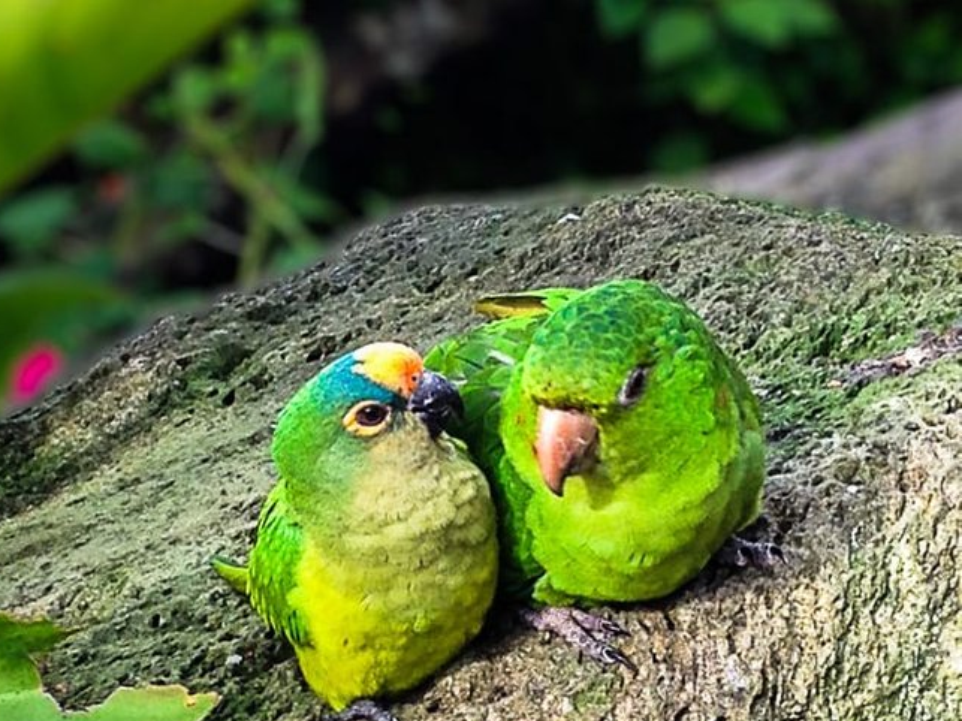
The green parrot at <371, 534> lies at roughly 29.9 inches from the camera.
